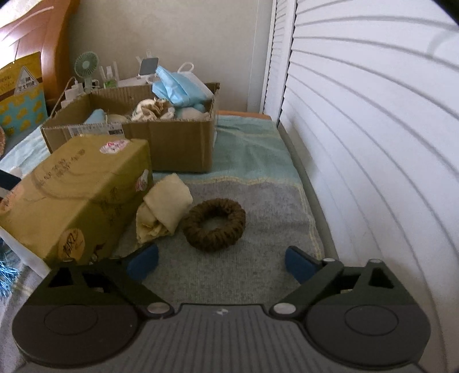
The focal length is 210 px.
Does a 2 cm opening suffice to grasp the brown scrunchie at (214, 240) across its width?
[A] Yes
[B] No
[B] No
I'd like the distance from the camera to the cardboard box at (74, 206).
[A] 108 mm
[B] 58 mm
[A] 108 mm
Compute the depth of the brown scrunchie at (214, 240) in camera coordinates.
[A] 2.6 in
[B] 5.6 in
[B] 5.6 in
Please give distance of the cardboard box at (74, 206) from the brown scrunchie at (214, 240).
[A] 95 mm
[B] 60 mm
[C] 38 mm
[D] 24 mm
[A] 95 mm
